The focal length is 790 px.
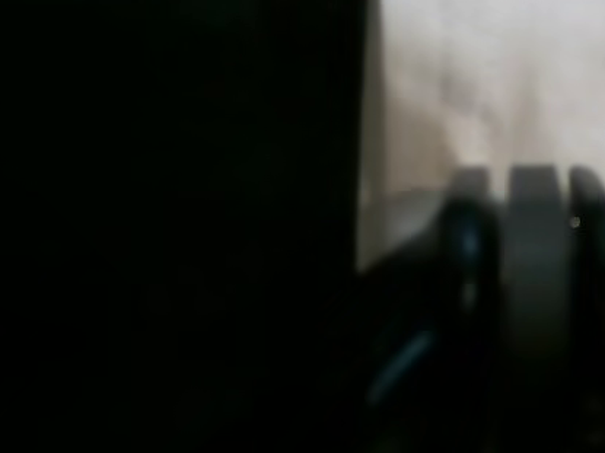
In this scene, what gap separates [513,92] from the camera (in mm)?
129

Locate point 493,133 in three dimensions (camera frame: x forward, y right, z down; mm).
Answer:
(130, 32, -16)

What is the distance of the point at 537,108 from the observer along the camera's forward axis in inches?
5.09

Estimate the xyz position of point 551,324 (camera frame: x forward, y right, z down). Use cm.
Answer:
(9.1, 3.0, 1.2)

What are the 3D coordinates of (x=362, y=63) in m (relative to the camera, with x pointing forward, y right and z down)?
(0.134, 0.010, -0.027)

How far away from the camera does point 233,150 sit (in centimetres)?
13.8

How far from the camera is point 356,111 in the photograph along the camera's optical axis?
0.134 metres

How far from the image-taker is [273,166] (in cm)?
13.7

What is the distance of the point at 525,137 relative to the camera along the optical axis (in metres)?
0.130

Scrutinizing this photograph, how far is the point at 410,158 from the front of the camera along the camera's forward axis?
133 millimetres

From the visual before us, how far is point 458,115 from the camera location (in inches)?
5.16

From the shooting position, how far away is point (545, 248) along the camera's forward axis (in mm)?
94
